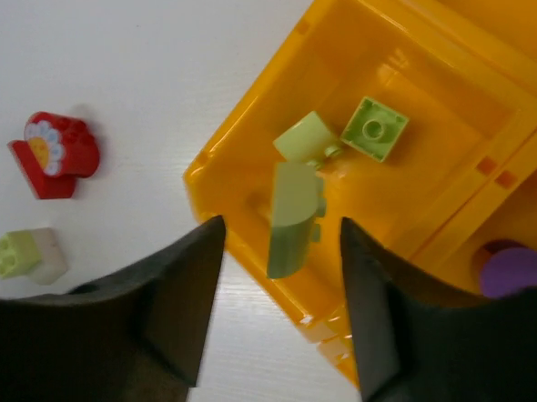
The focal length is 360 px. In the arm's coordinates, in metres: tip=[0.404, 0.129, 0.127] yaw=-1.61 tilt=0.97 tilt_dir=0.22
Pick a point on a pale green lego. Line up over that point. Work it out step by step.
Pale green lego: pixel (296, 206)
Spot straight below the gripper: (281, 226)
Error right in the image: about 0.005 m
Error up in the image: about 0.008 m
Image right, in the arm's axes = (cos(yaw), sin(yaw)) = (cos(-1.61), sin(-1.61)) = (-0.039, -0.999)
Image up, in the arm's axes = (-sin(yaw), cos(yaw)) = (0.999, -0.039)
Move = error right * image right + error up * image up = 0.005 * (-0.039, -0.999) + 0.008 * (0.999, -0.039) = (0.008, -0.005) m
Goal = tip + move = (0.404, 0.129) + (0.008, -0.005) = (0.412, 0.124) m
Distance to move = sqrt(0.008^2 + (-0.005)^2) = 0.009 m
Lined up before the move (within 0.02 m)? 0.009 < 0.02, so yes
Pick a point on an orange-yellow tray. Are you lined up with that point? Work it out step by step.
Orange-yellow tray: pixel (224, 197)
Spot straight below the gripper: (281, 226)
Error right in the image: about -0.073 m
Error up in the image: about 0.012 m
Image right, in the arm's axes = (cos(yaw), sin(yaw)) = (cos(-1.61), sin(-1.61)) = (-0.039, -0.999)
Image up, in the arm's axes = (-sin(yaw), cos(yaw)) = (0.999, -0.039)
Move = error right * image right + error up * image up = -0.073 * (-0.039, -0.999) + 0.012 * (0.999, -0.039) = (0.015, 0.072) m
Goal = tip + move = (0.404, 0.129) + (0.015, 0.072) = (0.419, 0.201) m
Distance to move = sqrt(0.015^2 + 0.072^2) = 0.074 m
Lined up (within 0.02 m)? 0.074 >= 0.02, so no
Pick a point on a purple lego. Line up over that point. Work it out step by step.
Purple lego: pixel (510, 270)
Spot straight below the gripper: (281, 226)
Error right in the image: about 0.097 m
Error up in the image: about -0.026 m
Image right, in the arm's axes = (cos(yaw), sin(yaw)) = (cos(-1.61), sin(-1.61)) = (-0.039, -0.999)
Image up, in the arm's axes = (-sin(yaw), cos(yaw)) = (0.999, -0.039)
Move = error right * image right + error up * image up = 0.097 * (-0.039, -0.999) + (-0.026) * (0.999, -0.039) = (-0.030, -0.096) m
Goal = tip + move = (0.404, 0.129) + (-0.030, -0.096) = (0.374, 0.033) m
Distance to move = sqrt((-0.030)^2 + (-0.096)^2) = 0.101 m
Lined up before the move (within 0.02 m)? 0.101 >= 0.02, so no
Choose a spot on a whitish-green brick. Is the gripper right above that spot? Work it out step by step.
Whitish-green brick: pixel (27, 255)
Spot straight below the gripper: (281, 226)
Error right in the image: about -0.275 m
Error up in the image: about -0.040 m
Image right, in the arm's axes = (cos(yaw), sin(yaw)) = (cos(-1.61), sin(-1.61)) = (-0.039, -0.999)
Image up, in the arm's axes = (-sin(yaw), cos(yaw)) = (0.999, -0.039)
Move = error right * image right + error up * image up = -0.275 * (-0.039, -0.999) + (-0.040) * (0.999, -0.039) = (-0.029, 0.276) m
Goal = tip + move = (0.404, 0.129) + (-0.029, 0.276) = (0.375, 0.405) m
Distance to move = sqrt((-0.029)^2 + 0.276^2) = 0.278 m
Lined up (within 0.02 m)? 0.278 >= 0.02, so no
